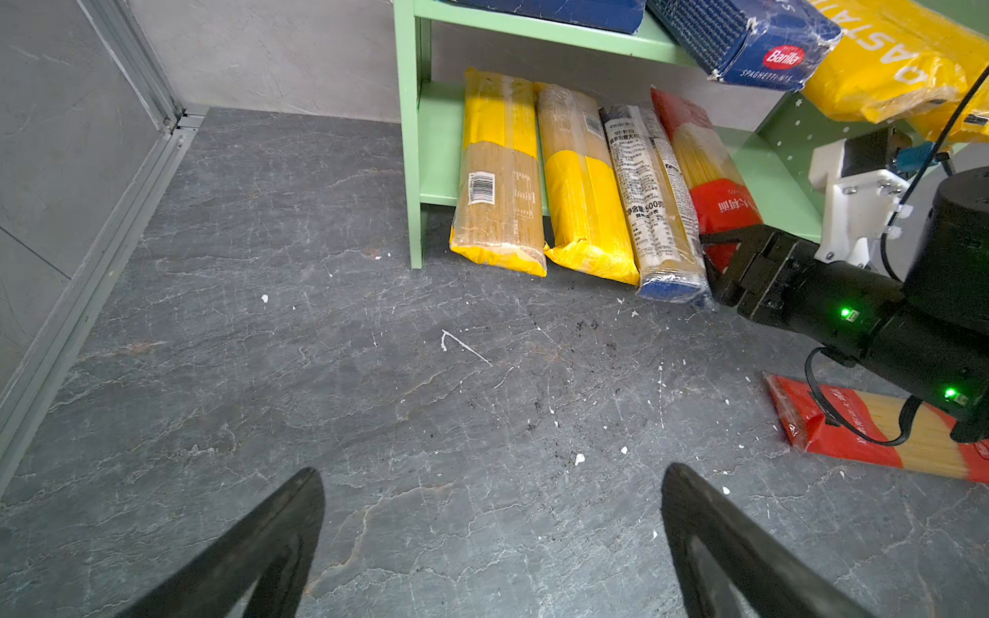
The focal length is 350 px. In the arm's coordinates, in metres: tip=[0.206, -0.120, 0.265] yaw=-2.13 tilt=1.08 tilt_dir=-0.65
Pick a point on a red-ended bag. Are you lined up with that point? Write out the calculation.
Red-ended bag: pixel (712, 182)
Spot straight below the gripper: (444, 533)
Error right in the picture: about 0.255 m
Error up in the picture: about 0.285 m
Picture right, in the arm's axes = (cos(yaw), sin(yaw)) = (cos(-2.13), sin(-2.13)) = (-0.531, -0.848)
Picture up, in the arm's axes = (-sin(yaw), cos(yaw)) = (0.848, -0.531)
Move = error right * picture right + error up * picture up = 0.255 * (-0.531, -0.848) + 0.285 * (0.848, -0.531) = (0.106, -0.368) m
Goal = tip + move = (0.206, -0.120) + (0.106, -0.368) = (0.312, -0.488) m
Length of the move = sqrt(0.106^2 + (-0.368)^2) = 0.383 m
Lined up (within 0.02 m)? 0.383 >= 0.02, so no
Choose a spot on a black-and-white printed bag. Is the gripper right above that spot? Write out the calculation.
Black-and-white printed bag: pixel (653, 198)
Spot straight below the gripper: (444, 533)
Error right in the picture: about 0.180 m
Error up in the picture: about 0.253 m
Picture right, in the arm's axes = (cos(yaw), sin(yaw)) = (cos(-2.13), sin(-2.13)) = (-0.531, -0.848)
Picture up, in the arm's axes = (-sin(yaw), cos(yaw)) = (0.848, -0.531)
Move = error right * picture right + error up * picture up = 0.180 * (-0.531, -0.848) + 0.253 * (0.848, -0.531) = (0.119, -0.287) m
Goal = tip + move = (0.206, -0.120) + (0.119, -0.287) = (0.325, -0.407) m
Length of the move = sqrt(0.119^2 + (-0.287)^2) = 0.311 m
Lined up (within 0.02 m)? 0.311 >= 0.02, so no
